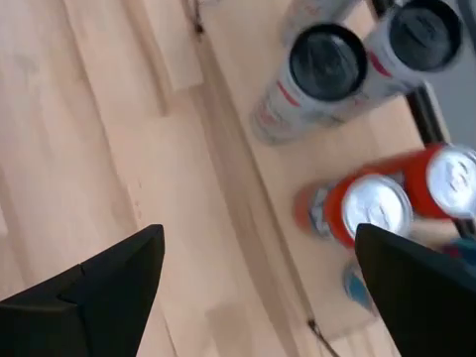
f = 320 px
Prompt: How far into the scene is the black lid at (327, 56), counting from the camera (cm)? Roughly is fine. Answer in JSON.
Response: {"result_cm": 21}

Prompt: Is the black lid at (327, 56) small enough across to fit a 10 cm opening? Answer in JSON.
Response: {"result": true}

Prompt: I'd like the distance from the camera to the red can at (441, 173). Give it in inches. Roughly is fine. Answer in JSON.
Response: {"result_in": 10}

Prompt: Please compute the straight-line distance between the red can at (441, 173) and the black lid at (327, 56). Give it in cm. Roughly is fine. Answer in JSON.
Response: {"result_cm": 13}

